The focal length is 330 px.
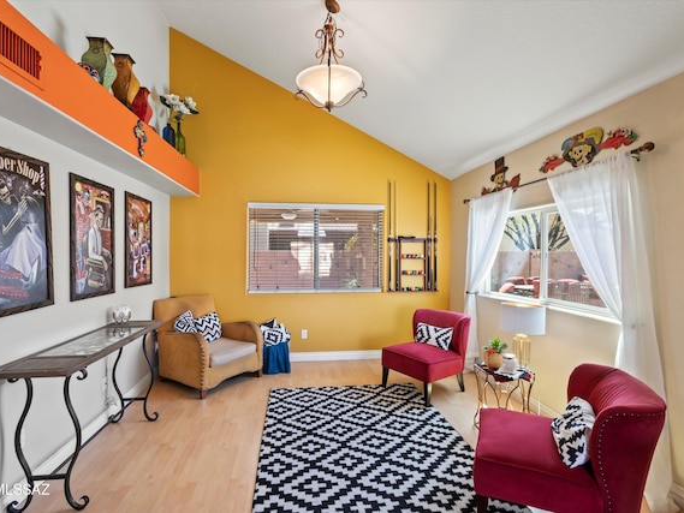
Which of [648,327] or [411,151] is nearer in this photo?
[648,327]

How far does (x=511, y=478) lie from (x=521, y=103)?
2.74 meters

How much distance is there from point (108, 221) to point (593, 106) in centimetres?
393

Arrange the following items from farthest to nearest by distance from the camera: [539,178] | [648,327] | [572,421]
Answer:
[539,178]
[648,327]
[572,421]

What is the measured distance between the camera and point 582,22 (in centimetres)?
202

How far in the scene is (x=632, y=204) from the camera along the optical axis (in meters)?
2.23

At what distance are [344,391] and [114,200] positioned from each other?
285 cm

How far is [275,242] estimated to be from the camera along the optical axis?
4387mm

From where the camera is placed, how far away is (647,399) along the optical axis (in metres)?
1.51

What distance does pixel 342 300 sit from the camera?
4523mm

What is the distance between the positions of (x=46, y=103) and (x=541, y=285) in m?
3.86

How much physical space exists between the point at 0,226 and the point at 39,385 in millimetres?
1006

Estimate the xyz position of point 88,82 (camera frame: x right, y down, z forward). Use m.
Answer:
(-1.51, -1.03, 1.92)

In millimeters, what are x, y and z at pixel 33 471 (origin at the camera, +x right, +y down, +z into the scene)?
(-1874, 1304, 1947)

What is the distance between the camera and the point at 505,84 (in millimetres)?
2732

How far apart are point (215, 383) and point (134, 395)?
0.79 m

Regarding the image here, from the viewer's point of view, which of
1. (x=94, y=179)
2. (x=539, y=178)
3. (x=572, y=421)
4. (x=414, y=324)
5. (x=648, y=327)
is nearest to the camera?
(x=572, y=421)

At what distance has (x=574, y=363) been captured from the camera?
2733mm

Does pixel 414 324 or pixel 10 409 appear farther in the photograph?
pixel 414 324

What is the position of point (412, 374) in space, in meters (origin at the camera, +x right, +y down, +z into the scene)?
(0.69, 1.15, 3.28)

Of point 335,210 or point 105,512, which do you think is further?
point 335,210

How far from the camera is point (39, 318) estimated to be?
2.00 metres

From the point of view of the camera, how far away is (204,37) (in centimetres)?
402
